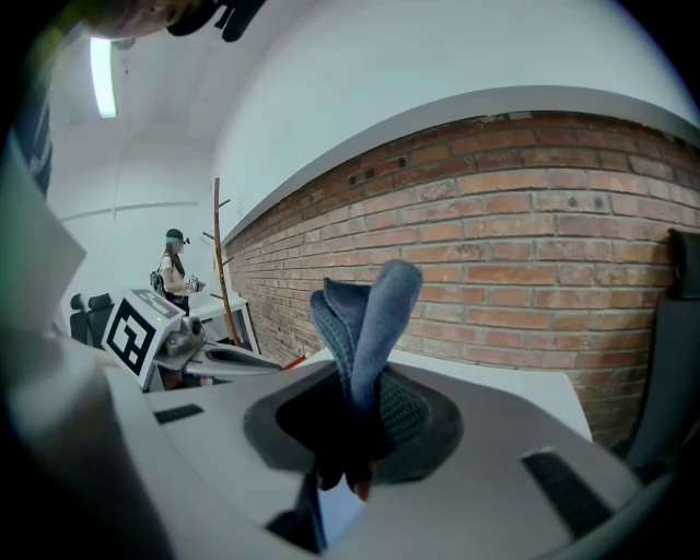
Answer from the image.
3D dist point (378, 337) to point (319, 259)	27 inches
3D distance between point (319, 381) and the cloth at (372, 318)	2 inches
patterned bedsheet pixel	not in view
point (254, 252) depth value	49 inches
